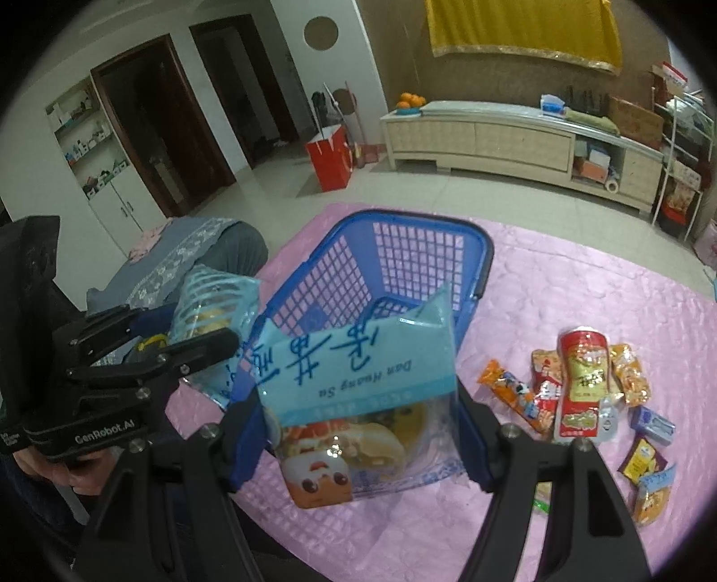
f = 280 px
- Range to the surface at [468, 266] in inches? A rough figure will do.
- approx. 11 in
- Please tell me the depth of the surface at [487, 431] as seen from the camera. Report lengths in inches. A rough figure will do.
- approx. 3 in
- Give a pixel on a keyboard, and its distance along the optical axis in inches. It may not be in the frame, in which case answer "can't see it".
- can't see it
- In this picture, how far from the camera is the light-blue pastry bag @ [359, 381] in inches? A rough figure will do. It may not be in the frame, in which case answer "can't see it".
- approx. 4 in
